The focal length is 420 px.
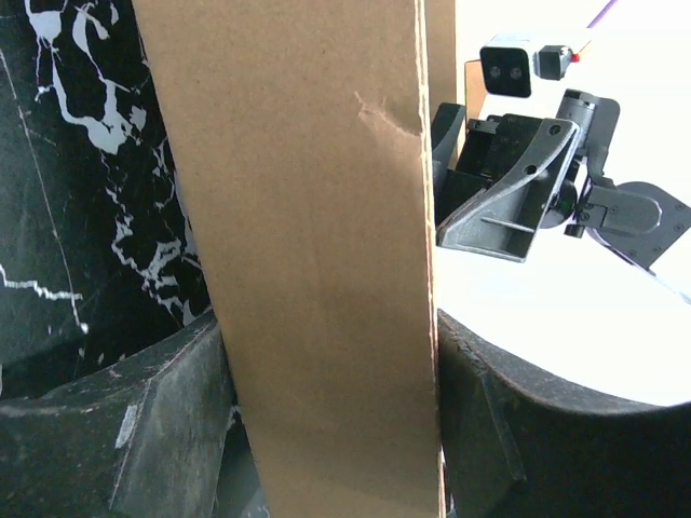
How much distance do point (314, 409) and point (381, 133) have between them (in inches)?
3.20

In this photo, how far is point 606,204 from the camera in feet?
1.12

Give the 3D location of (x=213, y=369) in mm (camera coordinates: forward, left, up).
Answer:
(88, 26, -22)

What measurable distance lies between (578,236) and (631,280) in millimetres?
315

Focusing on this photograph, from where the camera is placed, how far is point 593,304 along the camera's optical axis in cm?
62.0

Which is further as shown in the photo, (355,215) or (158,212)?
(158,212)

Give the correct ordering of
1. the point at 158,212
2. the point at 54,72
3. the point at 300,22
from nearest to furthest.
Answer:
the point at 300,22, the point at 54,72, the point at 158,212

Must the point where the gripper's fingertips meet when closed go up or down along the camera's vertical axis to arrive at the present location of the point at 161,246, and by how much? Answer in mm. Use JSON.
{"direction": "up", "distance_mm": 24}

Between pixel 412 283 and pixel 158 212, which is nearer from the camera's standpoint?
pixel 412 283

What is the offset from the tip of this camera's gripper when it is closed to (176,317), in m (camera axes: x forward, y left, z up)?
(0.009, 0.059, -0.002)

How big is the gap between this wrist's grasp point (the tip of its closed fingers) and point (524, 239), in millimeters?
204

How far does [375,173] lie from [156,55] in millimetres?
57

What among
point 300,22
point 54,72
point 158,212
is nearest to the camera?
point 300,22

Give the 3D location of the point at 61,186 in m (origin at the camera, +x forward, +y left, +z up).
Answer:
(0.116, 0.077, 0.021)

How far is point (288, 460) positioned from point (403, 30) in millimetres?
126

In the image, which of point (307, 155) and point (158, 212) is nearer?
point (307, 155)

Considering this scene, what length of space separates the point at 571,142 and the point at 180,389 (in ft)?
0.97

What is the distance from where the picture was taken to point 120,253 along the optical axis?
5.29 inches

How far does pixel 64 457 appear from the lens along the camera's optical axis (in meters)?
0.04

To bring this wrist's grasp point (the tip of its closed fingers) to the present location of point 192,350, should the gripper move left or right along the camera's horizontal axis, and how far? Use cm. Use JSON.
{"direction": "left", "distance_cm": 3.2}

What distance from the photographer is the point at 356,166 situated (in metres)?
0.10

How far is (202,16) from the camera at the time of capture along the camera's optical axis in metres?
0.09

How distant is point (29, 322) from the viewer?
109 millimetres

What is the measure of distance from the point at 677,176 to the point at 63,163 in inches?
26.66

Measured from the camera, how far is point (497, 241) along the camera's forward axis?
0.29m

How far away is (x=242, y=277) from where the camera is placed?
11.5cm

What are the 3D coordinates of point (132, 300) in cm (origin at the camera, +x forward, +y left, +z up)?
(13.9, 6.8, -1.3)
